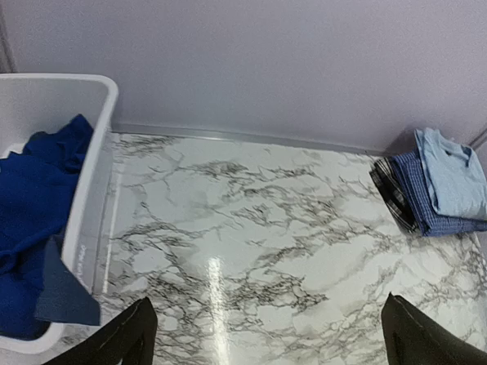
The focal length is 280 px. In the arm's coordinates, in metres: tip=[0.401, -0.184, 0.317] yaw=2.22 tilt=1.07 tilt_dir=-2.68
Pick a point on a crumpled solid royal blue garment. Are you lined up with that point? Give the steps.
Crumpled solid royal blue garment: at (33, 217)
Spot straight below the gripper: (200, 333)
Offset right in the image ≈ -0.232 m
Offset up in the image ≈ 0.093 m
Image right, in the arm's axes = (cos(yaw), sin(yaw)) = (cos(2.22), sin(2.22)) = (-0.605, 0.797)
Image up, in the arm's axes = (-sin(yaw), cos(yaw)) = (-0.797, -0.605)
Move = offset right × image right + offset up × image up = -0.232 × (-0.605, 0.797) + 0.093 × (-0.797, -0.605) = (0.066, -0.241) m
Target = tip + move = (0.401, -0.184) + (0.066, -0.241) = (0.467, -0.425) m
Length of the move = √(0.066² + (-0.241)²) = 0.250 m
Lined up (within 0.02 m)? 0.250 ≥ 0.02, so no
